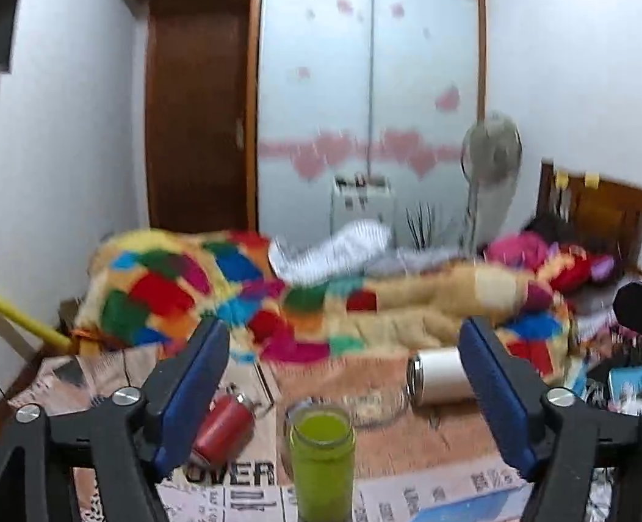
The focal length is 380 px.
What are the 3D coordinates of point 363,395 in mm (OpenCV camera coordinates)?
(67, 222, 589)

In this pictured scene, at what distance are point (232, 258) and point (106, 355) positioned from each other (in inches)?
21.32

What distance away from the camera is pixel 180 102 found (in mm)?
2598

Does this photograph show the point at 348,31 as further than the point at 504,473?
Yes

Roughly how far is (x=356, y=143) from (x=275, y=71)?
68.9 cm

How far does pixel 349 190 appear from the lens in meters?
2.097

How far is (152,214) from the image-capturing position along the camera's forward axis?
9.490 ft

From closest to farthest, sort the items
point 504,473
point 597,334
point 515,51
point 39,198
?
point 504,473 < point 597,334 < point 39,198 < point 515,51

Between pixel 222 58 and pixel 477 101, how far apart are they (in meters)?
1.927

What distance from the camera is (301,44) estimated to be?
79.87 inches

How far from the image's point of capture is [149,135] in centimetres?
265.6

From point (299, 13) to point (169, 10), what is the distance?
48.57 inches

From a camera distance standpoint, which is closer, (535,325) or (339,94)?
(535,325)

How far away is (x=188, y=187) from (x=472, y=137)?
215.3 centimetres

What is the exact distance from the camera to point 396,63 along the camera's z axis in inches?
83.21

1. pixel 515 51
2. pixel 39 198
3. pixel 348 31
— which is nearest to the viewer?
pixel 39 198

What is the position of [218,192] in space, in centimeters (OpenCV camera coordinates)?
(-82.5, -53.3, 288.6)

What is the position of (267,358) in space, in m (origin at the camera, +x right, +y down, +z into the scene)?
(-0.117, 0.213, 0.798)

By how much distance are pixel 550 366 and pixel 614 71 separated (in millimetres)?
1267

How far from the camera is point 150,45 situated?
2.393 metres

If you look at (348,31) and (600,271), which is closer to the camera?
(600,271)

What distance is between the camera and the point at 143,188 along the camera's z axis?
280.1 cm

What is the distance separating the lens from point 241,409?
0.498m
